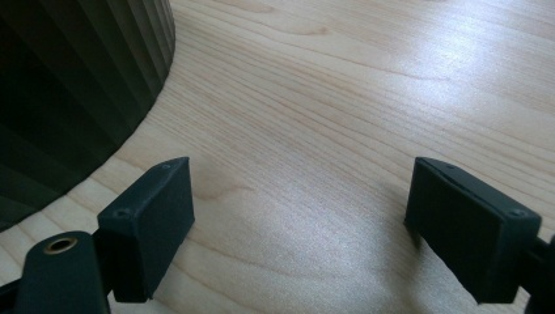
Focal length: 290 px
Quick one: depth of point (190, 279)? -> The camera is separated from point (190, 279) by 9 centimetres.
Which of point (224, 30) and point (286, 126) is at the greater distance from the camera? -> In this photo, of point (224, 30) and point (286, 126), the more distant one is point (224, 30).
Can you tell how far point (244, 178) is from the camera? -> Point (244, 178) is at a depth of 11 centimetres.
